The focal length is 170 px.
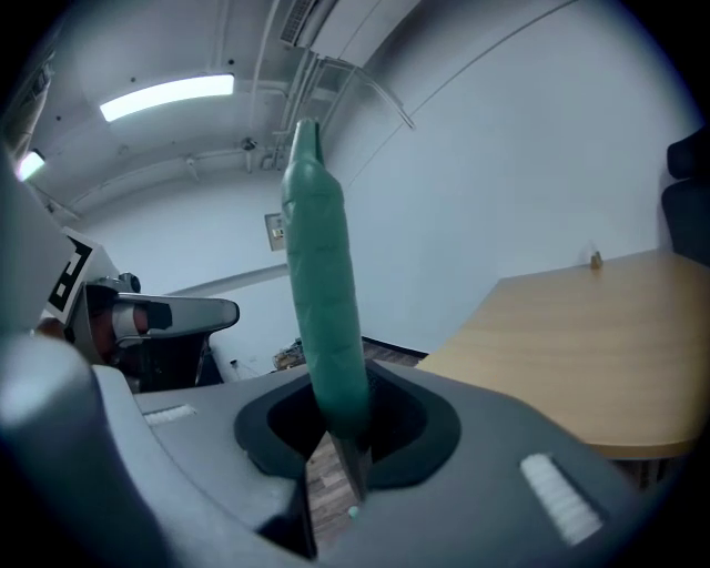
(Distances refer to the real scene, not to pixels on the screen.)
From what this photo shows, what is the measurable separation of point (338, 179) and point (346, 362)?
2.224 m

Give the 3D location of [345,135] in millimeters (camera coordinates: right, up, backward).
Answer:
(-65, 1629, -1568)

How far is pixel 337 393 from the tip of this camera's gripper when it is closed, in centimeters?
3.8

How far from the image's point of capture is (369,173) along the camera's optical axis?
146.8 centimetres

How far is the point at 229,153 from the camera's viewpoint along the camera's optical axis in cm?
149.2

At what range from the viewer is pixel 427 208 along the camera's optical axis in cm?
111.1

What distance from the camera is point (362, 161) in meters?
1.496

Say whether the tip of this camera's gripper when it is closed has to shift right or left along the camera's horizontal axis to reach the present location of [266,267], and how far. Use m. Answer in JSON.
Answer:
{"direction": "left", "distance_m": 1.060}

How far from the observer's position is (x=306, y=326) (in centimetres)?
6.6

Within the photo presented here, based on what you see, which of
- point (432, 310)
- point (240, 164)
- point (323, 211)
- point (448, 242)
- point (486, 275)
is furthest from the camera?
point (240, 164)

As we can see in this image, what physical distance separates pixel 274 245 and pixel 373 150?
1602 millimetres

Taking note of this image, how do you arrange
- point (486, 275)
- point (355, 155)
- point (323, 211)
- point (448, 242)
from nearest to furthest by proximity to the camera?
1. point (323, 211)
2. point (486, 275)
3. point (448, 242)
4. point (355, 155)

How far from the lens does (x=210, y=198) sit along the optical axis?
1.680 meters

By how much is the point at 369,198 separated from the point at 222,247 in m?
1.814

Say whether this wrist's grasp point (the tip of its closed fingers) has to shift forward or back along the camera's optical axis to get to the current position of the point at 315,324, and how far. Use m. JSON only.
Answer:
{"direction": "back", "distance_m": 0.042}

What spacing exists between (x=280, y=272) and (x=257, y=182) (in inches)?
52.85

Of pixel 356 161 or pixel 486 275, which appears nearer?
pixel 486 275

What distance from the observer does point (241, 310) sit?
184.6cm

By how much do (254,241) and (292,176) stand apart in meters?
2.280

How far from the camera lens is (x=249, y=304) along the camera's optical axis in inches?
74.78

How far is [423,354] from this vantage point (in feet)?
4.837

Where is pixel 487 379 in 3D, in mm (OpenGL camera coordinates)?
(254, -188, -235)

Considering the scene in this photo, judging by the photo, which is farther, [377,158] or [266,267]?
[266,267]

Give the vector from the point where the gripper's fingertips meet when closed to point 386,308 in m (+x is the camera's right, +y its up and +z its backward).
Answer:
(0.389, -0.268, -1.675)

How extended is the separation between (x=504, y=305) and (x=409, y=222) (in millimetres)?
967

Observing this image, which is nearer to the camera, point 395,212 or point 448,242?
point 448,242

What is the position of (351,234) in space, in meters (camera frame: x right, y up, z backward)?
(-0.003, 0.541, -1.987)
